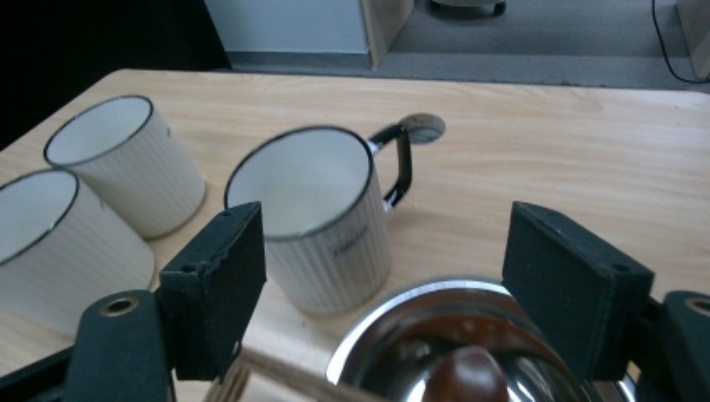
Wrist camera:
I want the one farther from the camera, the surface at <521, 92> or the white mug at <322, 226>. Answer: The surface at <521, 92> is the more distant one.
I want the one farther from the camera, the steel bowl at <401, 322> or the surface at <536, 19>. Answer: The surface at <536, 19> is the more distant one.
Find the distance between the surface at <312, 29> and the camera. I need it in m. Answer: Depth: 1.58 m.
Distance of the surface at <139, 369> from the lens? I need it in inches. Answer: It's 2 in away.
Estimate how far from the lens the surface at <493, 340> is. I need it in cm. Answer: Estimated at 19 cm.
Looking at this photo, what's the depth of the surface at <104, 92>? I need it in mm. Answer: The depth is 560 mm.
